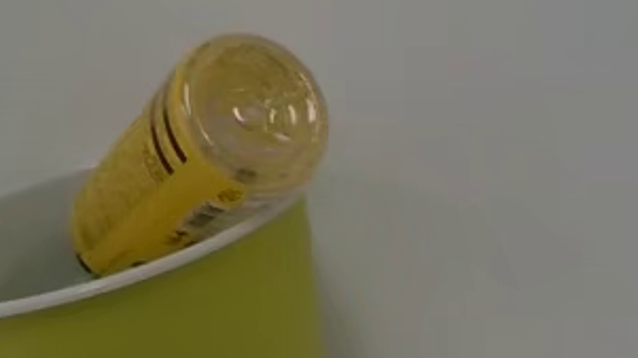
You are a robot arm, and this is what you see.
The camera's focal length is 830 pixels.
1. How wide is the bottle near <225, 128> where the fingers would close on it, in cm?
5.6cm
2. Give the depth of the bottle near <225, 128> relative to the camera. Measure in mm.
292mm
